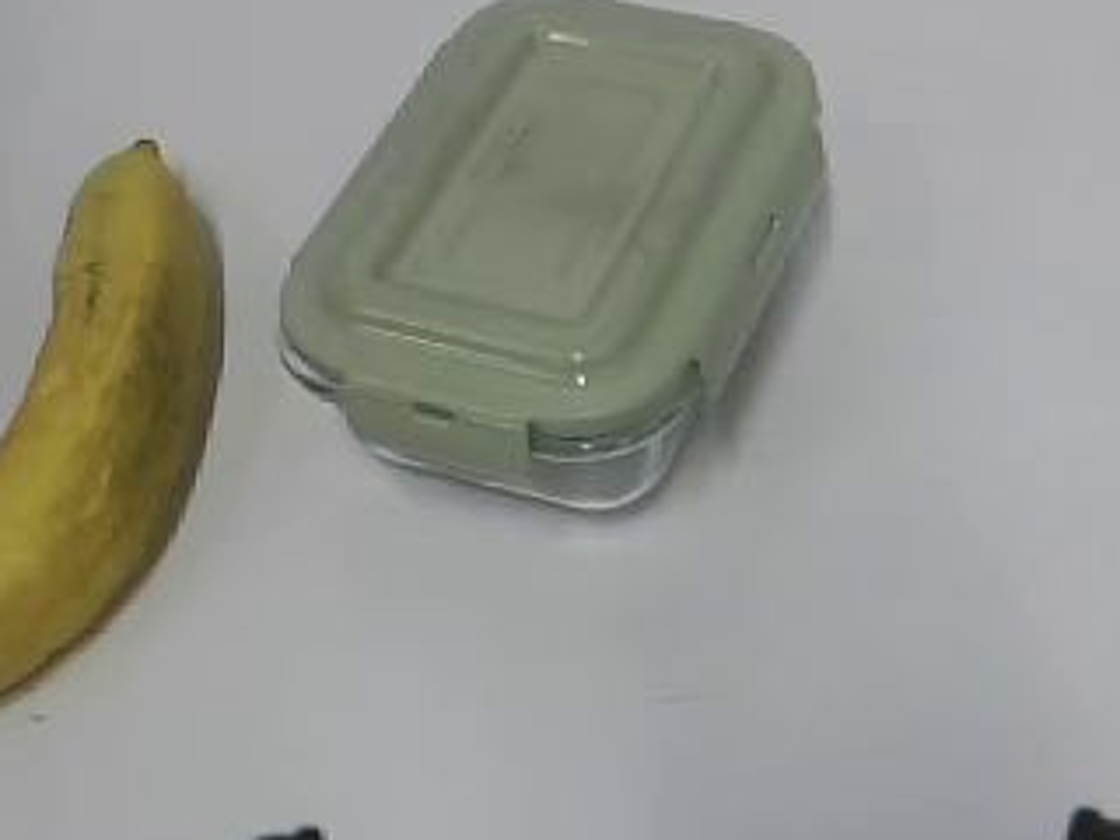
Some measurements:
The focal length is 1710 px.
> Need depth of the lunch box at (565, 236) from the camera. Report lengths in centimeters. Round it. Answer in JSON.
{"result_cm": 40}
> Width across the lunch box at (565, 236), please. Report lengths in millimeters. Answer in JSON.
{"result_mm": 109}
